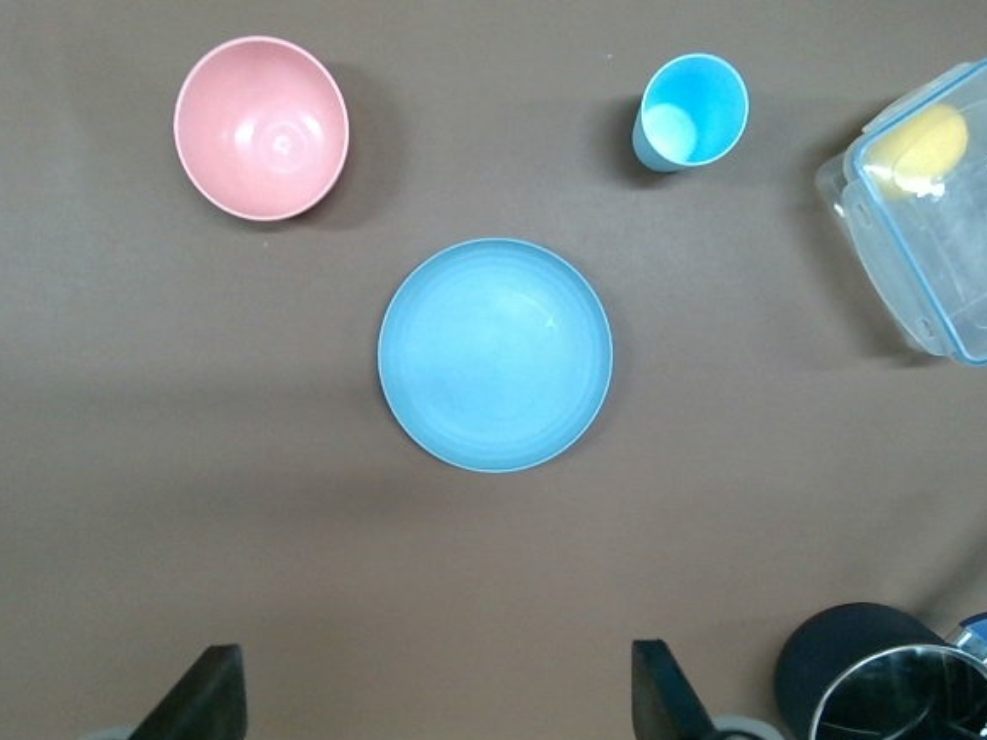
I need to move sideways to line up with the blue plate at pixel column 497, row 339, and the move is 0.027 meters to the right.
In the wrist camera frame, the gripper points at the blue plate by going up.
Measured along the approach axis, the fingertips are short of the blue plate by 0.425 meters.
